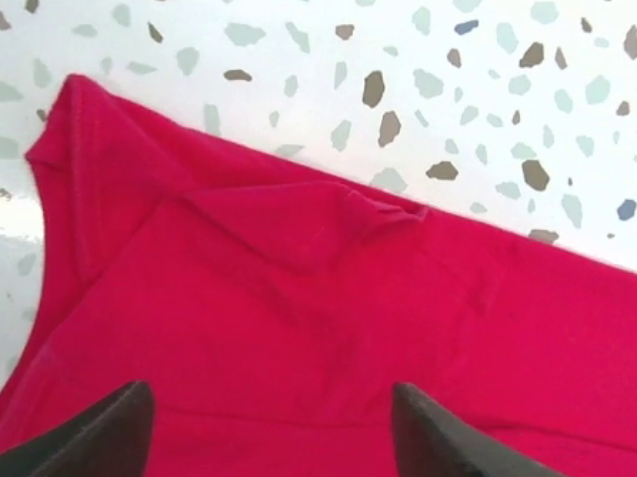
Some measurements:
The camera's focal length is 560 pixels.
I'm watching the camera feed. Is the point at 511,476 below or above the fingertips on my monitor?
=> below
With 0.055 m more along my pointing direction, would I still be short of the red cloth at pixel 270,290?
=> yes
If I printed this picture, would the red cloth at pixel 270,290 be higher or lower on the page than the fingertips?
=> higher
